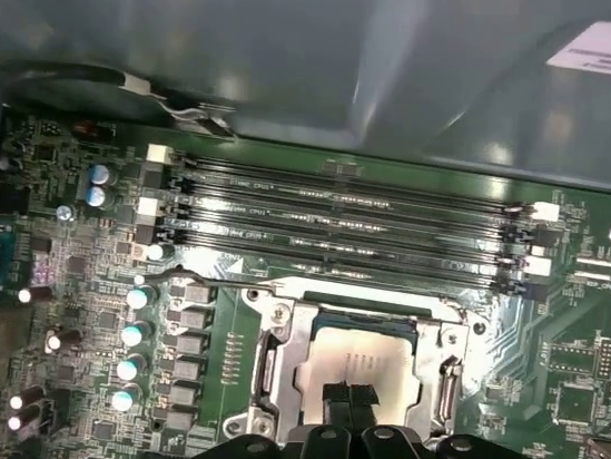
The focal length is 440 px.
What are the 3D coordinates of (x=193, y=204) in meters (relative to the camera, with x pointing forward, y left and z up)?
(0.182, 0.046, 0.010)

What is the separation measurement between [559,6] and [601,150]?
0.08 metres

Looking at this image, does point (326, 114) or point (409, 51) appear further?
point (326, 114)

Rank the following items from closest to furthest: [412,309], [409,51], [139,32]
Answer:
[409,51]
[139,32]
[412,309]

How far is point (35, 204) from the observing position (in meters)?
0.19

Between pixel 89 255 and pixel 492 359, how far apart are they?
0.17 m

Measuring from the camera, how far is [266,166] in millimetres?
184

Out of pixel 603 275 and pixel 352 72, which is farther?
pixel 603 275

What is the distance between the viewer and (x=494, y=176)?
0.18 metres

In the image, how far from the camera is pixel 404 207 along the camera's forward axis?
180 millimetres

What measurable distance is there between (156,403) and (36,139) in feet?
0.40

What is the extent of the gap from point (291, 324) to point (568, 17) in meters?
0.14

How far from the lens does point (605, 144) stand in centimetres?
12.1

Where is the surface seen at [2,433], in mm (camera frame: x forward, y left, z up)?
(188, 127, -86)

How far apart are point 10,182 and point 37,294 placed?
49mm

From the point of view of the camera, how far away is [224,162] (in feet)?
0.60

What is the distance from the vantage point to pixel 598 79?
0.08 meters

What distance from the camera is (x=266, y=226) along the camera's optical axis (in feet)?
0.60

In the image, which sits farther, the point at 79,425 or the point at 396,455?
the point at 79,425

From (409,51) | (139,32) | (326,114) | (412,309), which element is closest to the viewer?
(409,51)

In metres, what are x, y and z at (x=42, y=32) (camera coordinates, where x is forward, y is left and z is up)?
(0.115, 0.067, 0.050)

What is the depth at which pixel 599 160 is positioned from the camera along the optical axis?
0.14 m

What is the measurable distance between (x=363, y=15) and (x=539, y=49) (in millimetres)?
32
